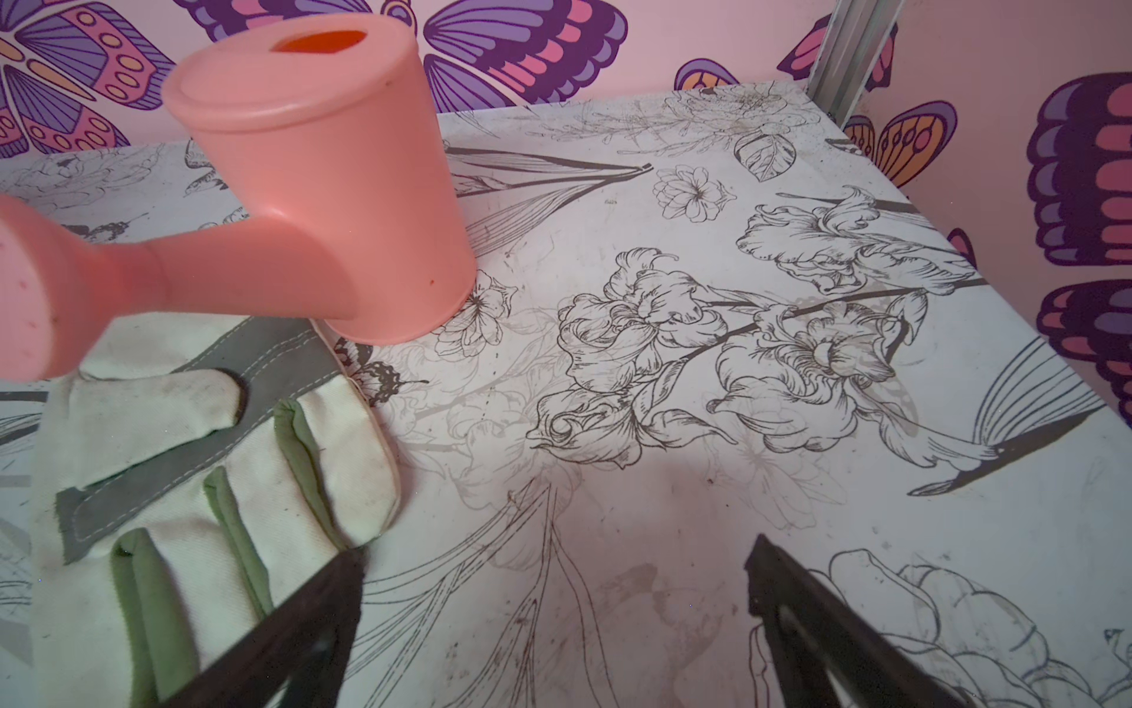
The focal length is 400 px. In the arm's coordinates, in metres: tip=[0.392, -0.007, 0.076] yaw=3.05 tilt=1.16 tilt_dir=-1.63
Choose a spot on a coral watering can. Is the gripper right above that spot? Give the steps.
Coral watering can: pixel (304, 101)
Where the gripper would land: (565, 616)
Error right in the picture ≈ -0.079 m
Error up in the picture ≈ 0.124 m
Picture right, in the arm's axes = (cos(yaw), sin(yaw)) = (cos(3.05), sin(3.05)) = (-0.996, 0.091)
Picture up, in the arm's axes = (-sin(yaw), cos(yaw)) = (-0.091, -0.996)
Move = error right × picture right + error up × picture up = -0.079 × (-0.996, 0.091) + 0.124 × (-0.091, -0.996) = (0.067, -0.131) m
Target = tip + move = (0.392, -0.007) + (0.067, -0.131) = (0.459, -0.138) m
Length of the move = √(0.067² + (-0.131)²) = 0.147 m
Lined up (within 0.02 m)? 0.147 ≥ 0.02, so no
